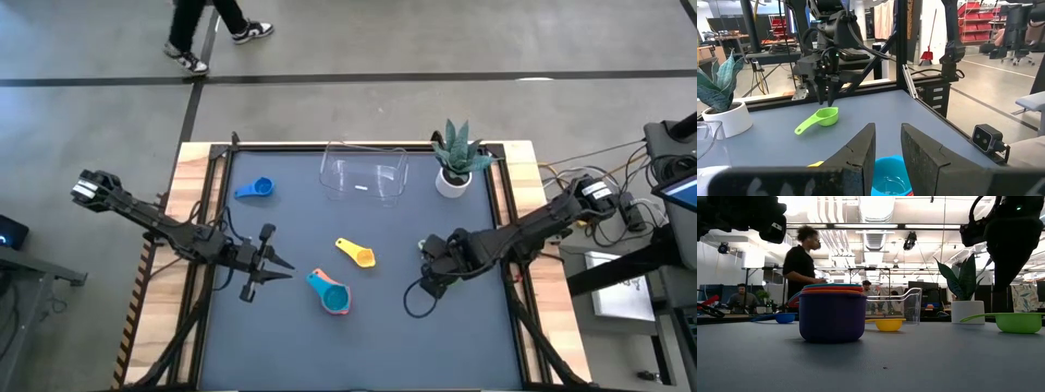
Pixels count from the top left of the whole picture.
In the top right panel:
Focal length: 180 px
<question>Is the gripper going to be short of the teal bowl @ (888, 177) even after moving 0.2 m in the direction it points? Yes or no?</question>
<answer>No</answer>
